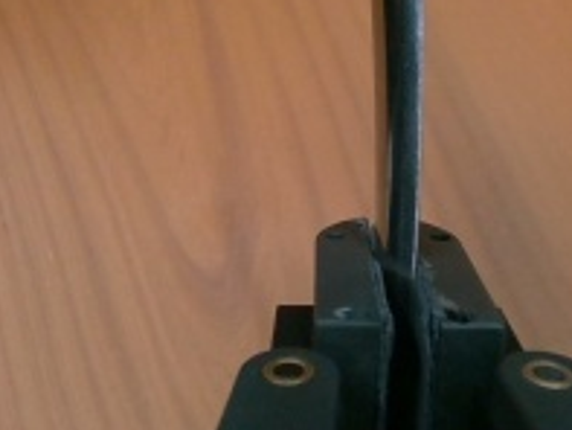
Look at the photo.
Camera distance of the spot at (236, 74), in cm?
16.3 cm

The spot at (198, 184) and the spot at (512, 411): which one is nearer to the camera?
the spot at (512, 411)

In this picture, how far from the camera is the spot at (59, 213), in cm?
15.0 cm

